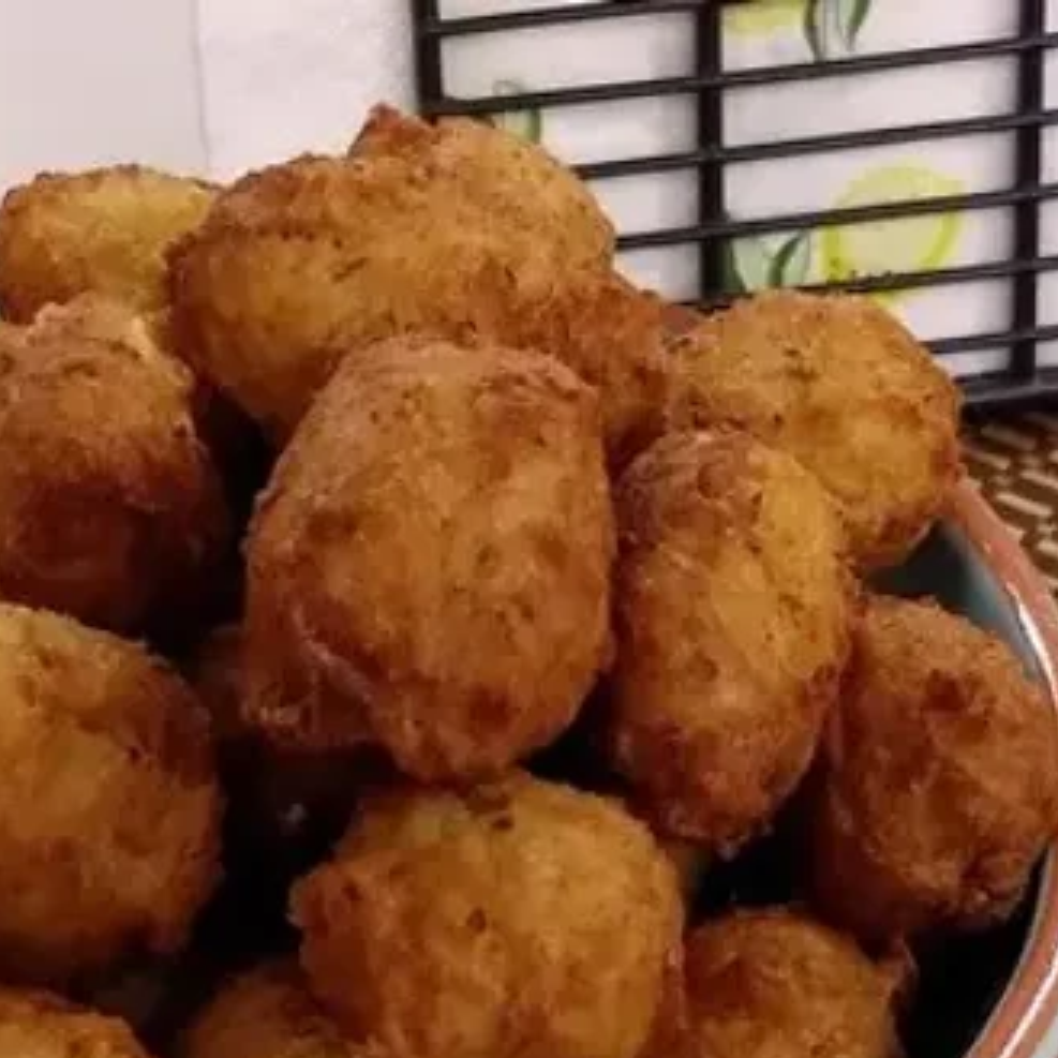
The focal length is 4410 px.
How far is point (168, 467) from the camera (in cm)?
54.1
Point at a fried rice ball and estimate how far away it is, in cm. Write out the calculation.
Position in the image: (410, 274)
Edges: (172, 262), (667, 313)
Apparent span = √((667 - 172)² + (313 - 262)²) = 498 px
Physical span ≈ 6.2 cm
Depth = focal length · physical span / apparent span = 4410 · 6.2 / 498 = 54.9 cm
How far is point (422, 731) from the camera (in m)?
0.508
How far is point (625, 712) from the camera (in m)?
0.529
